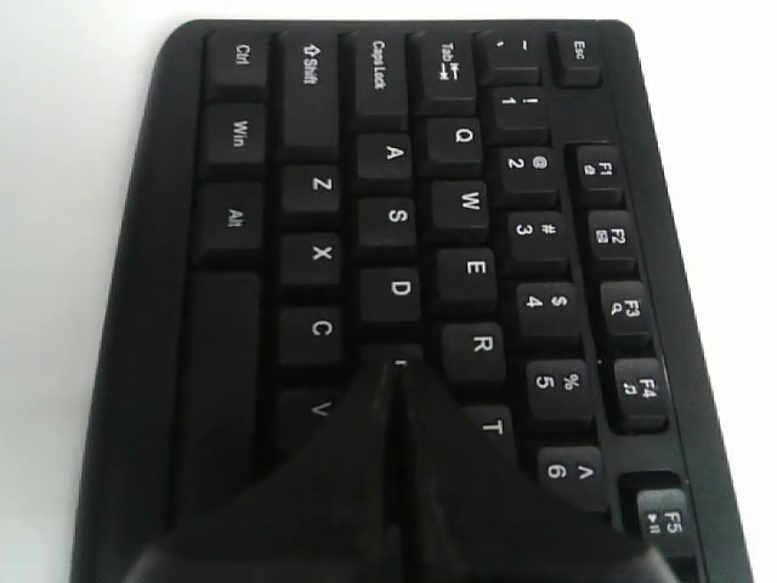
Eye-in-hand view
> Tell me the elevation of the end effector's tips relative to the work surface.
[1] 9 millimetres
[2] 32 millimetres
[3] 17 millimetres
2
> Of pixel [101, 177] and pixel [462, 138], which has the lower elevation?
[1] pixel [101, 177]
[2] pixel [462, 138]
1
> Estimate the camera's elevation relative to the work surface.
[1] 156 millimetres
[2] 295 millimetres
1
